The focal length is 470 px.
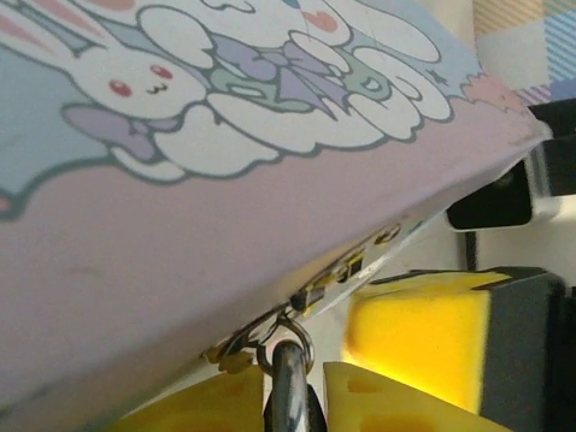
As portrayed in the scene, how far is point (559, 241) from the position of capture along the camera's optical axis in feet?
0.602

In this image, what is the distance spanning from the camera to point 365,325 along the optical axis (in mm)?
132

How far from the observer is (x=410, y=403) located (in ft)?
0.240

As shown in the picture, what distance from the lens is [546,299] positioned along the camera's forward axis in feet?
0.501

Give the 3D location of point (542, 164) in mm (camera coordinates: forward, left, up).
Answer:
(181, -99, 20)

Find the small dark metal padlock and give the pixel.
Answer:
(287, 386)

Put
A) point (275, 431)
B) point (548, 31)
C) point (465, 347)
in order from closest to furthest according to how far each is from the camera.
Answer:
point (275, 431) < point (465, 347) < point (548, 31)

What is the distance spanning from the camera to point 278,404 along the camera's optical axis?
0.218ft

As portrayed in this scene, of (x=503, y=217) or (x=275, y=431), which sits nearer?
(x=275, y=431)

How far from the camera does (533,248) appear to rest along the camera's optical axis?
0.190 meters

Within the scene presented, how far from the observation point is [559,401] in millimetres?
153

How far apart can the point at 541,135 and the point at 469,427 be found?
0.486 feet

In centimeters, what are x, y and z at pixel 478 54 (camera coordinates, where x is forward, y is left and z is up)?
(67.2, -27.5, 23.2)

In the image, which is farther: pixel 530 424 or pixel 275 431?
pixel 530 424

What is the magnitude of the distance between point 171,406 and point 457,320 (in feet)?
0.274

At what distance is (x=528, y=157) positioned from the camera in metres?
0.181

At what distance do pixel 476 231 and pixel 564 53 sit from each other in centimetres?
53.7
